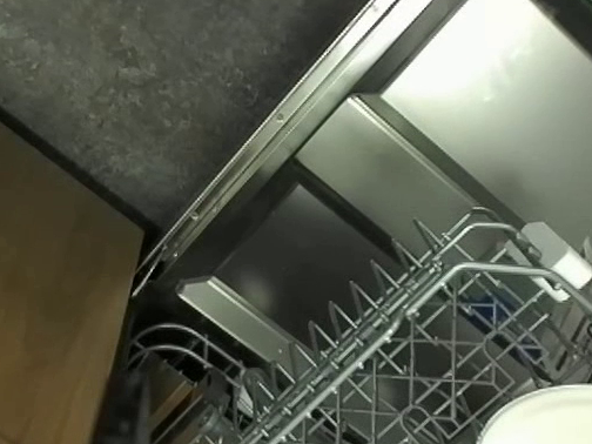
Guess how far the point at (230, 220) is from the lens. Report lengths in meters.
~1.10m

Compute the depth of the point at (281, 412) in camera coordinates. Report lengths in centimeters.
~62cm

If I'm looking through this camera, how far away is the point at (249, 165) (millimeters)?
~1065mm

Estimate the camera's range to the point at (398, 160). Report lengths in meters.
~1.09m

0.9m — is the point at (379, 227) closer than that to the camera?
no

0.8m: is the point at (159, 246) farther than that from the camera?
yes

